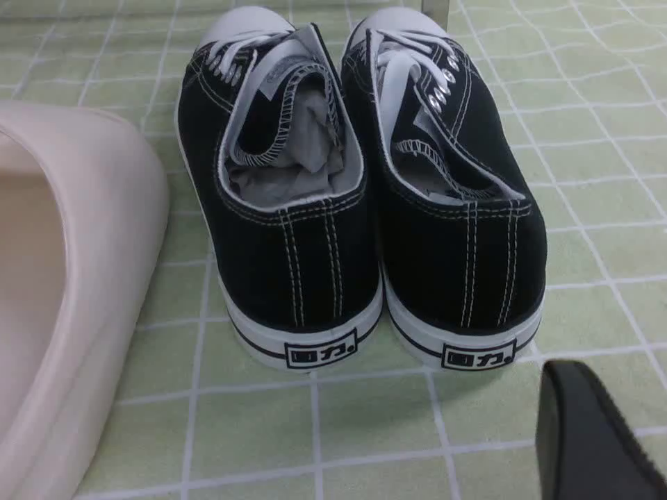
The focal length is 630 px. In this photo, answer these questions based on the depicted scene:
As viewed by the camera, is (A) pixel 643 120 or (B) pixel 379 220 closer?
(B) pixel 379 220

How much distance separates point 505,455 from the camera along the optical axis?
0.802ft

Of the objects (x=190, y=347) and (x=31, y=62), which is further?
(x=31, y=62)

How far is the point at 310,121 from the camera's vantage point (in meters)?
0.27

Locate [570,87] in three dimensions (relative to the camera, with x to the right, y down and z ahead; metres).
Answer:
(0.178, -0.123, 0.468)

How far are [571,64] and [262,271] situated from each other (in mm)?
370

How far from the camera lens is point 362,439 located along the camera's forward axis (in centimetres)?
24.9

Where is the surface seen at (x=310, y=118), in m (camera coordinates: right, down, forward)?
(-0.010, -0.057, 0.272)

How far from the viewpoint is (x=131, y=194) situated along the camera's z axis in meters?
0.32

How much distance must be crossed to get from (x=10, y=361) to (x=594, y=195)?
316 mm

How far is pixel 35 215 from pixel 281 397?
0.524 ft

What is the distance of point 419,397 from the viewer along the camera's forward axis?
26.4 centimetres

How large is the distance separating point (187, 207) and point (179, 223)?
14 millimetres

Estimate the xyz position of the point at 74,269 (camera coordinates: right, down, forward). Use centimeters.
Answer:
(-10.2, 0.8, 25.5)

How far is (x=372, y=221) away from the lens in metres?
0.25

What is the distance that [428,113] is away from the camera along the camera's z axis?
0.26m

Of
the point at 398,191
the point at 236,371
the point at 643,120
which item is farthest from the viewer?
the point at 643,120

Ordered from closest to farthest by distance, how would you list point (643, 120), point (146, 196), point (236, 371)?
point (236, 371) → point (146, 196) → point (643, 120)

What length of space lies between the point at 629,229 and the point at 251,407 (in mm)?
231

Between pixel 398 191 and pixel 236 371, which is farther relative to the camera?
pixel 236 371

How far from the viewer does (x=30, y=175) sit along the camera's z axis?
33.2 centimetres

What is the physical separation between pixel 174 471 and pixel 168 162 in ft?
0.66

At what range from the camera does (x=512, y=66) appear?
490mm
